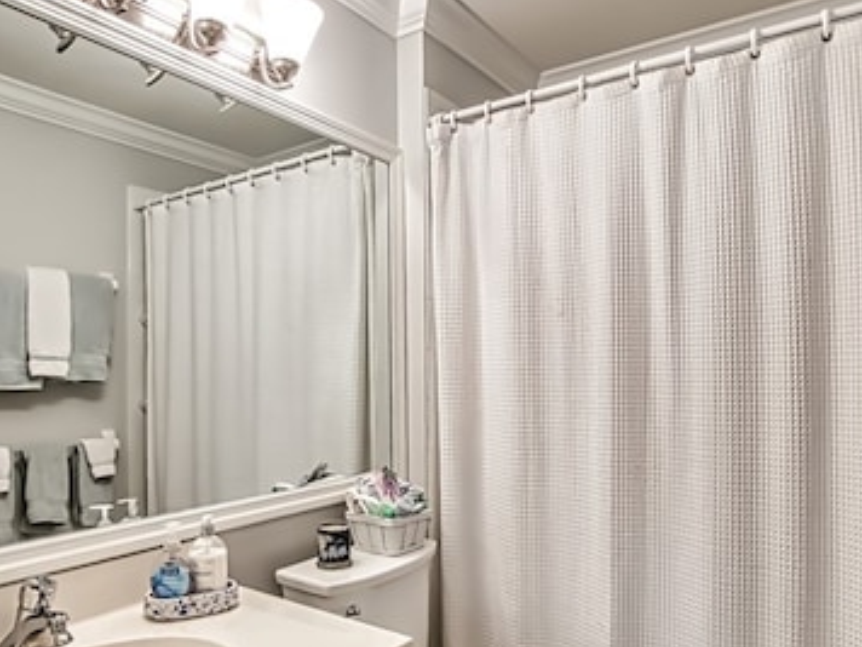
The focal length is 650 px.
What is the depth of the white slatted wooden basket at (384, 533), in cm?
170.6
